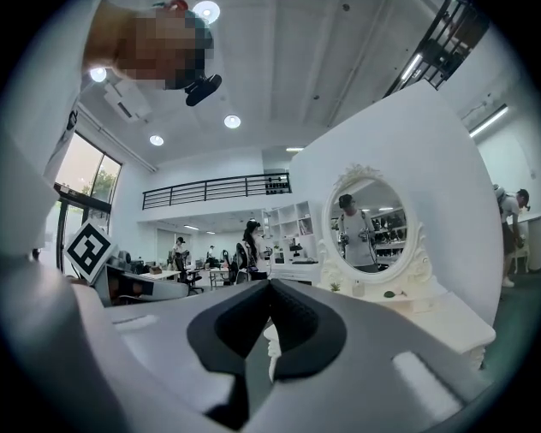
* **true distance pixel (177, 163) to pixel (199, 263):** 410.0 cm.
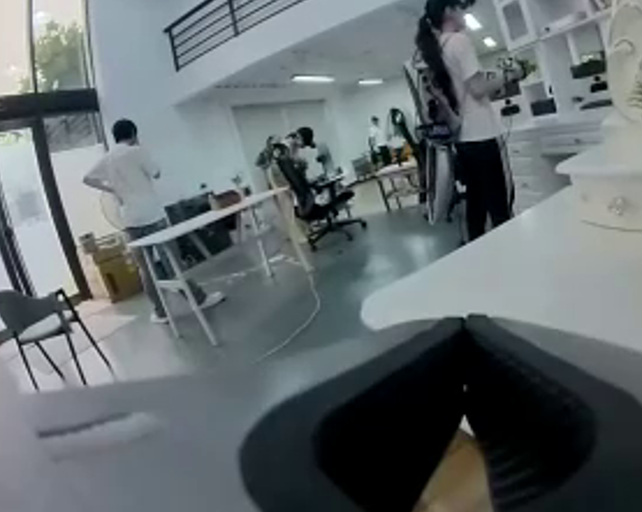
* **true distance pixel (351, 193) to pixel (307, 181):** 46.8 cm.
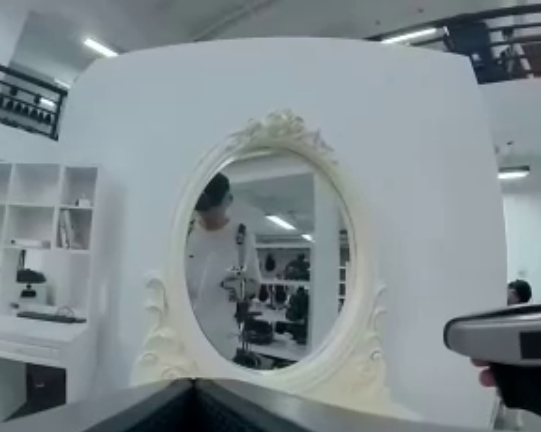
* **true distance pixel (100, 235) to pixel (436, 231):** 189.5 cm.
